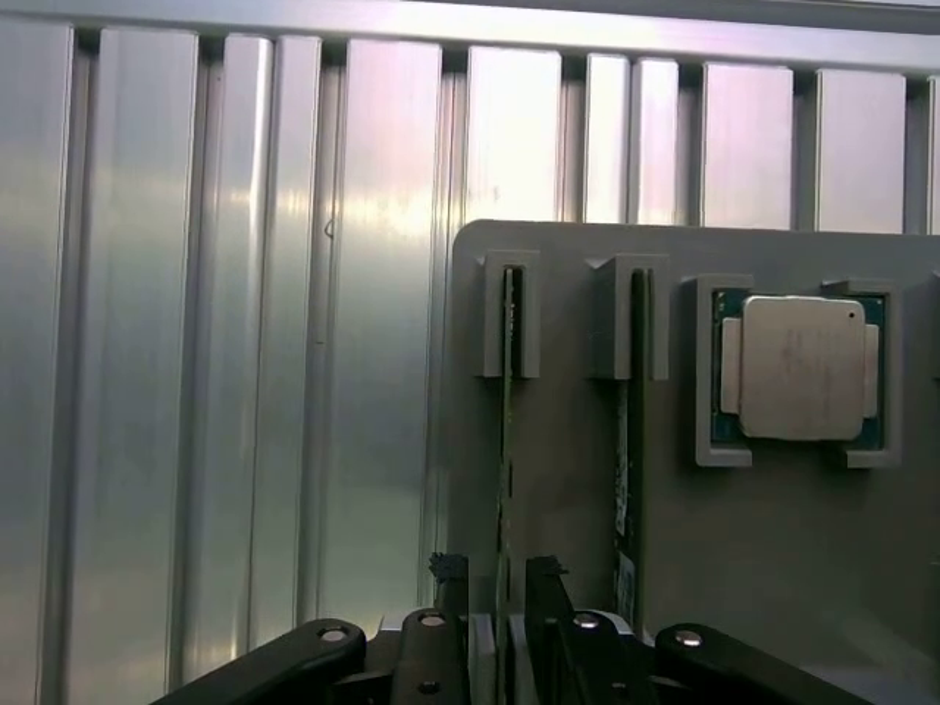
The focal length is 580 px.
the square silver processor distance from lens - 0.171m
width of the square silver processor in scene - 0.039m
